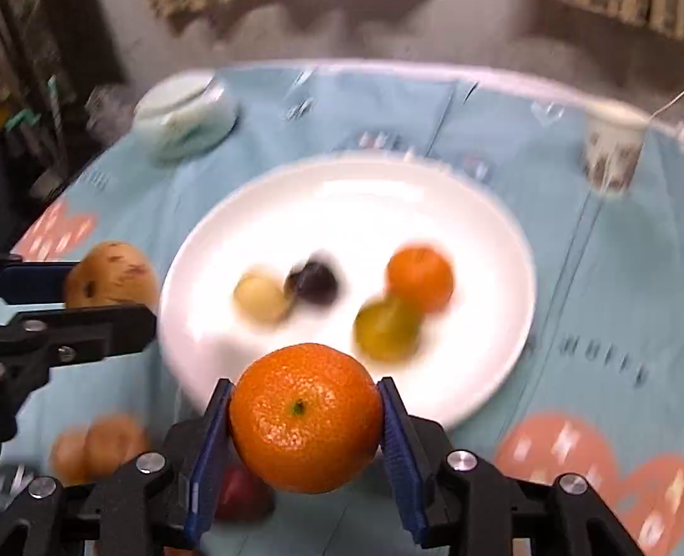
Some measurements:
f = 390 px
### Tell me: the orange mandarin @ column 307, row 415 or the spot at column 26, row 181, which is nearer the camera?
The orange mandarin @ column 307, row 415.

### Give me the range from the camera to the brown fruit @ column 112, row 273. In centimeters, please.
11.9 cm.

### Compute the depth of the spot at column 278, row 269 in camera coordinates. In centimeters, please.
29.4 cm.

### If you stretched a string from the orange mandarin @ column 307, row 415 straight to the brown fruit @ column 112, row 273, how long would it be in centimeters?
8.5 cm.

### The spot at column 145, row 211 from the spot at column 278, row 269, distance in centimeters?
19.2 cm.

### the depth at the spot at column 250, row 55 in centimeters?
108.3 cm.

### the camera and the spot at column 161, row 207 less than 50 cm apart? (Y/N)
Y.

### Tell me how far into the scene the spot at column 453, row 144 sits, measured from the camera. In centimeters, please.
38.1 cm.

